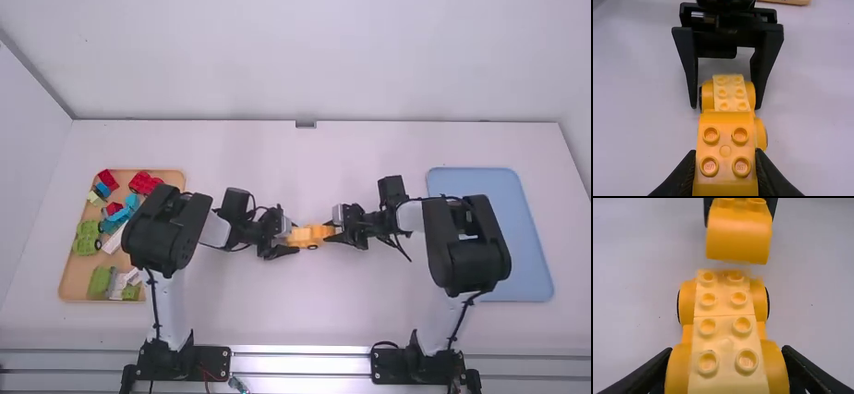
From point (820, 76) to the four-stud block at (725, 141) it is 22 cm.
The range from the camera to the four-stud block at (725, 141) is 9 cm.
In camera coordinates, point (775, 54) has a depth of 16 cm.
